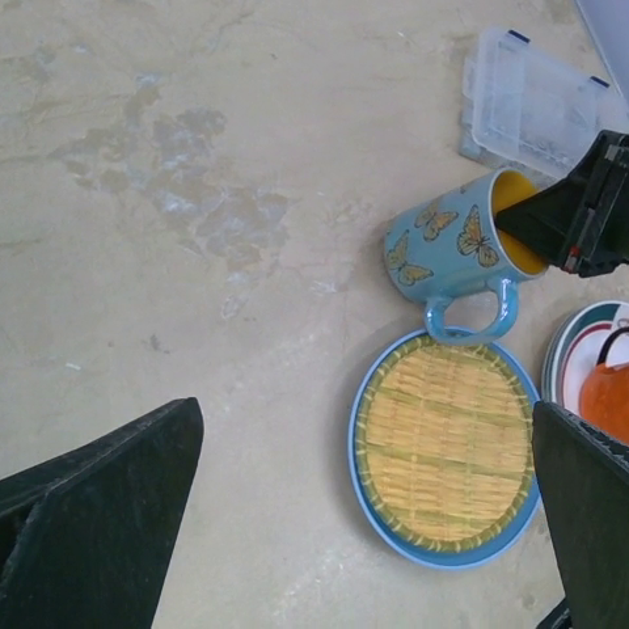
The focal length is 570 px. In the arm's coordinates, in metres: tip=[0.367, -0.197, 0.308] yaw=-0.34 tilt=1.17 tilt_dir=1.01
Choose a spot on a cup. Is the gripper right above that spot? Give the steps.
Cup: pixel (452, 258)
Where the gripper would land: (192, 450)
Gap right in the image: about 0.167 m
Gap up in the image: about 0.144 m
Image right, in the arm's axes = (cos(yaw), sin(yaw)) = (cos(-0.34), sin(-0.34)) = (0.943, -0.333)
Image up, in the arm's axes = (-sin(yaw), cos(yaw)) = (0.333, 0.943)
Move = gap right * image right + gap up * image up = 0.167 * (0.943, -0.333) + 0.144 * (0.333, 0.943) = (0.205, 0.080) m
Target = tip + move = (0.367, -0.197) + (0.205, 0.080) = (0.572, -0.117) m
Length of the move = sqrt(0.205^2 + 0.080^2) = 0.220 m
Lined up (within 0.02 m)? 0.220 >= 0.02, so no
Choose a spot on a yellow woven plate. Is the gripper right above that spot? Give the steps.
Yellow woven plate: pixel (444, 406)
Where the gripper would land: (192, 450)
Gap right in the image: about 0.203 m
Gap up in the image: about 0.041 m
Image right, in the arm's axes = (cos(yaw), sin(yaw)) = (cos(-0.34), sin(-0.34)) = (0.943, -0.333)
Image up, in the arm's axes = (-sin(yaw), cos(yaw)) = (0.333, 0.943)
Move = gap right * image right + gap up * image up = 0.203 * (0.943, -0.333) + 0.041 * (0.333, 0.943) = (0.205, -0.029) m
Target = tip + move = (0.367, -0.197) + (0.205, -0.029) = (0.572, -0.226) m
Length of the move = sqrt(0.205^2 + (-0.029)^2) = 0.207 m
Lined up (within 0.02 m)? 0.207 >= 0.02, so no
